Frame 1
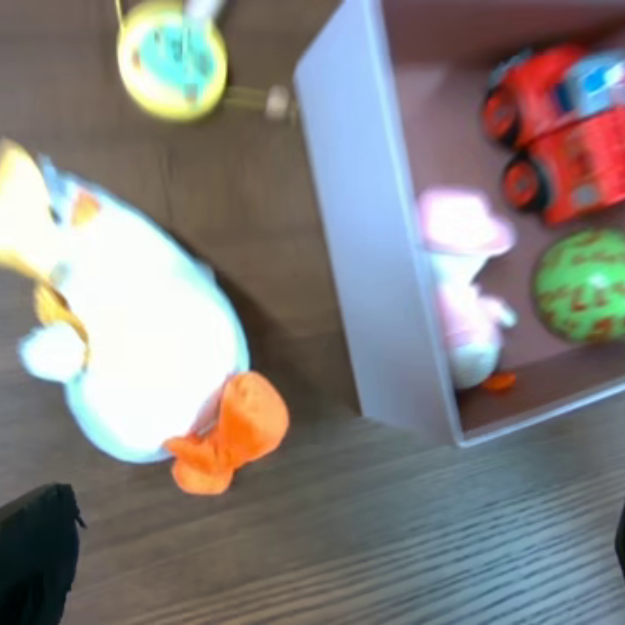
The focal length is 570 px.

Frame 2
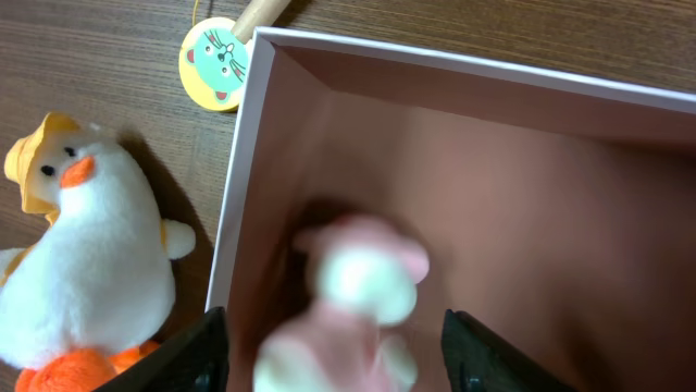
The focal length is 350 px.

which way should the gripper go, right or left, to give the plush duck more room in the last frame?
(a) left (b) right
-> (b) right
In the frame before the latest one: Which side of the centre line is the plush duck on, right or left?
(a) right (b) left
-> (b) left
